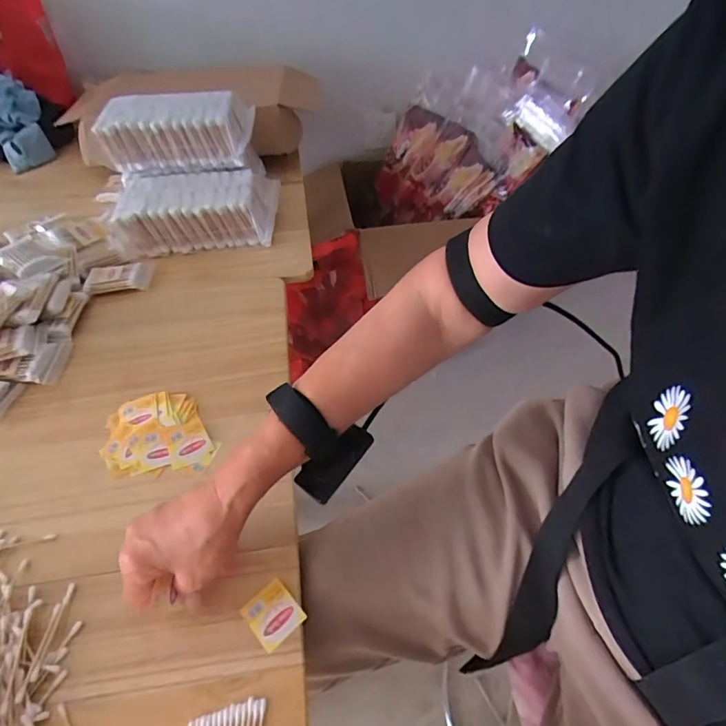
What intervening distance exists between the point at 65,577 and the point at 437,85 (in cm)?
127.1

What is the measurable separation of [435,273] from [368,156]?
43.69 inches

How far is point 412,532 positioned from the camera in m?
0.417

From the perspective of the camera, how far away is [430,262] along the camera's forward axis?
35.0 cm

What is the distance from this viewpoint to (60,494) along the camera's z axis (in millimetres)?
469

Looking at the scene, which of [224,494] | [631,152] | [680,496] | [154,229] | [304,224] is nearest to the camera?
[631,152]

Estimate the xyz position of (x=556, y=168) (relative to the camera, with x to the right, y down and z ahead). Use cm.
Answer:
(10.7, -10.7, 25.7)

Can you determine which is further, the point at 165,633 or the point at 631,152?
the point at 165,633

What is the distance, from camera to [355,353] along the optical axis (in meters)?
0.348

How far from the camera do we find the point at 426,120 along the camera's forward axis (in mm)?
1199

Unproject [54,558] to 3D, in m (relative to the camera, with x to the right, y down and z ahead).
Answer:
(-0.282, 0.179, 0.428)

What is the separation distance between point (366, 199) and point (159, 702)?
1.143 m

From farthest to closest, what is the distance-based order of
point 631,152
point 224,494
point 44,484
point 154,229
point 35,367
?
point 154,229 > point 35,367 > point 44,484 > point 224,494 > point 631,152

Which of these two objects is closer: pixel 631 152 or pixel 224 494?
pixel 631 152

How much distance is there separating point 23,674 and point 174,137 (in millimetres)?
674

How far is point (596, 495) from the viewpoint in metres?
0.333

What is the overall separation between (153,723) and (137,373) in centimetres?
35.8

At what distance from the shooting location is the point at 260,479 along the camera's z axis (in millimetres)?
339

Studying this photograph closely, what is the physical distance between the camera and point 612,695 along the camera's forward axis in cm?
33.1

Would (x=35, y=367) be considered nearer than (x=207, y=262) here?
Yes

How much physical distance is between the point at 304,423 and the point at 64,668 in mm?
277

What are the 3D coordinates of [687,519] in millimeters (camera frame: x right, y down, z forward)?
(174, 84, 252)

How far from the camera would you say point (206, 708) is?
352 mm
